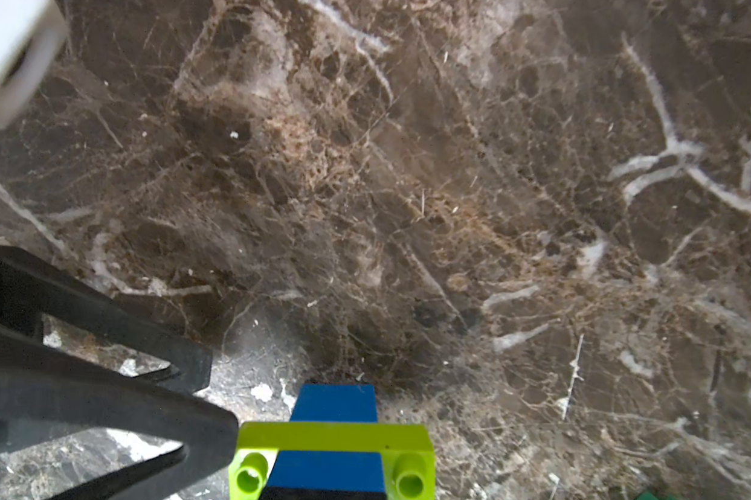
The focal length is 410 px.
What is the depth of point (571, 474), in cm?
17.8
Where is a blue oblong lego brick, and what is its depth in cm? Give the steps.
Position in the image: (307, 470)
Edge pixels: (273, 467), (383, 473)
Apparent size = sqrt((383 - 273)^2 + (473 - 467)^2) = 110 px
Actual size ≈ 3.1 cm
Distance from the camera = focal length * actual size / apparent size = 410 * 3.1 / 110 = 11.6 cm
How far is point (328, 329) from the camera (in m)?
0.179
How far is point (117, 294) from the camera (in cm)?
18.5
